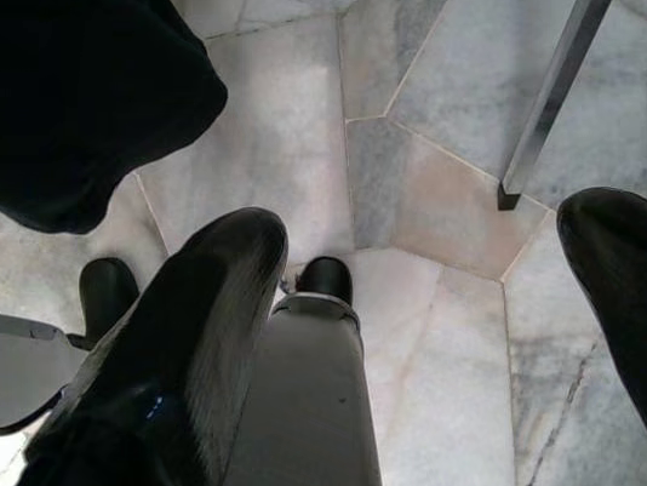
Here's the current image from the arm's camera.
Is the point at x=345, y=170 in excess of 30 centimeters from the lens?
yes
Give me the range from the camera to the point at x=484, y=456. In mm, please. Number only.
625
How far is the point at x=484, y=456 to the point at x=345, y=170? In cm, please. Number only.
40.7
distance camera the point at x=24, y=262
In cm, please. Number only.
62.0
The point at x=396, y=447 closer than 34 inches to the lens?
yes
